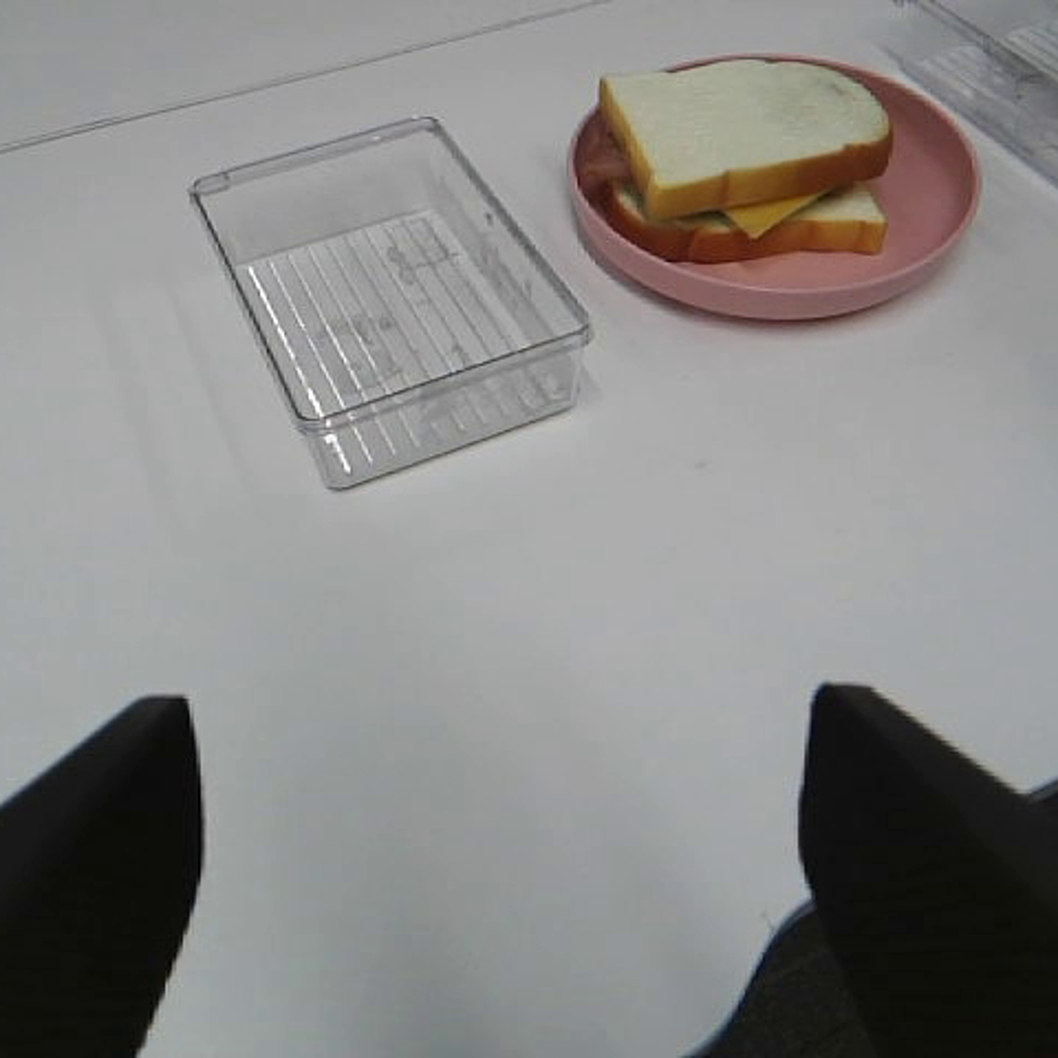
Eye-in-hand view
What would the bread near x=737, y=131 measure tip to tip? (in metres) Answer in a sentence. The overall length of the bread near x=737, y=131 works out to 0.135 m.
